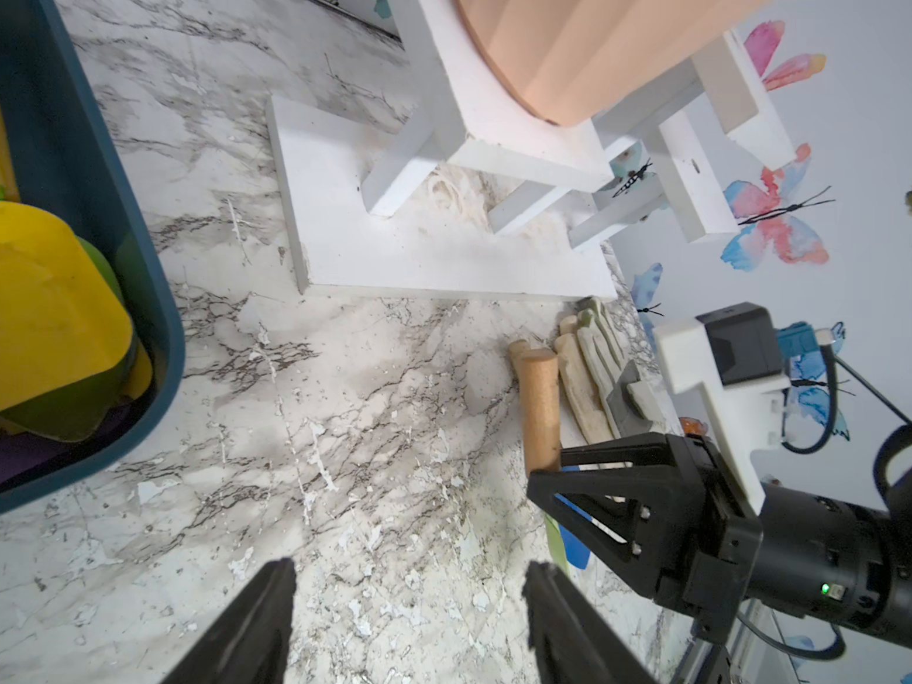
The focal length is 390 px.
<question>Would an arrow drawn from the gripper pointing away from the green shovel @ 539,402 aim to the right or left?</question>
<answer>left</answer>
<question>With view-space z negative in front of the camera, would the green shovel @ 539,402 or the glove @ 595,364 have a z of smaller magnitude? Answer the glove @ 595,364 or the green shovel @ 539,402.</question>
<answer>the green shovel</answer>
